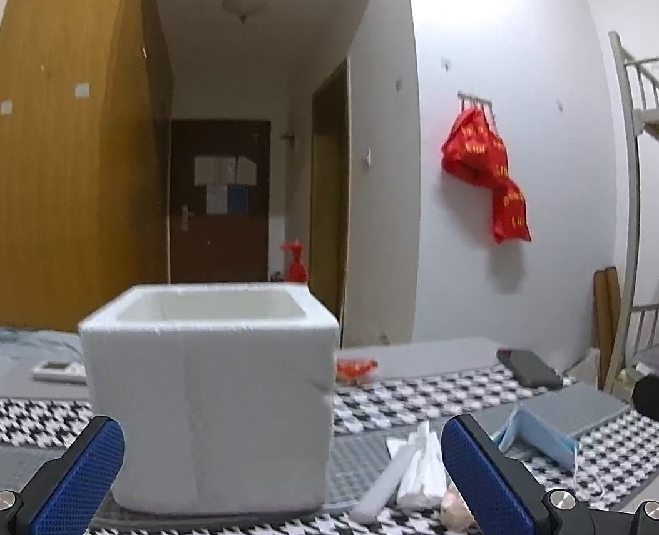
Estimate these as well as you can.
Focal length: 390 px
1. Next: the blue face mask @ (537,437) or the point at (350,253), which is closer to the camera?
the blue face mask @ (537,437)
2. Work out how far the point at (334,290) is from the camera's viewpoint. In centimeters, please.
308.6 centimeters
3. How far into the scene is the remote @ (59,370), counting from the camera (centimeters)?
46.3 centimeters
